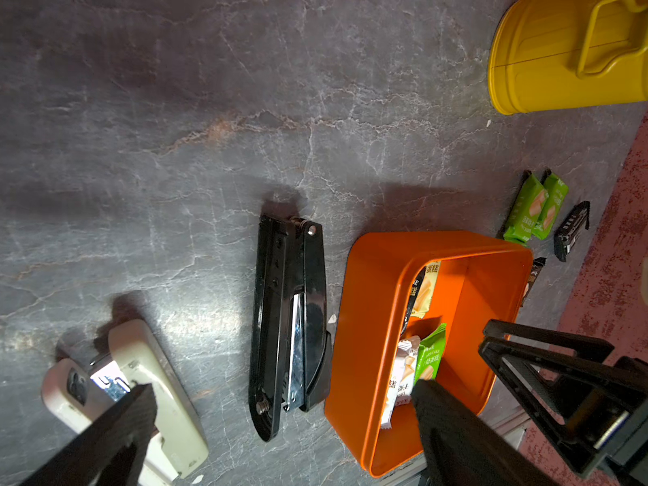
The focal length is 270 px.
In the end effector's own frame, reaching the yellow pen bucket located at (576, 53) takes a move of 21.3 cm to the right, 11.3 cm up and 17.4 cm forward.
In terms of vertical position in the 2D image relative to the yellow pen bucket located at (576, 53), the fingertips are further down.
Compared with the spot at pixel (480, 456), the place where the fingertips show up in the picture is higher.
